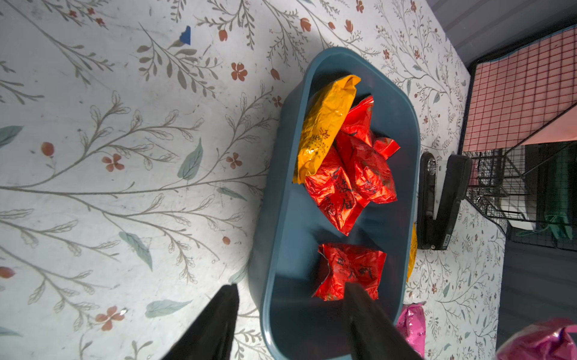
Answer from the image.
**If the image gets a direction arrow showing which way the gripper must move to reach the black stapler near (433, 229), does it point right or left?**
right

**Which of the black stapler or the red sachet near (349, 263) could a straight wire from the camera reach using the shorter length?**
the red sachet

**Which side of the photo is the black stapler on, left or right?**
right

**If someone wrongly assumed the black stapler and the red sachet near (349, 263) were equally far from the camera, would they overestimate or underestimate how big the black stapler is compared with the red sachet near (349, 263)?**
underestimate

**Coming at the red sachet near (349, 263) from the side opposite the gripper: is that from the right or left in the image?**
right

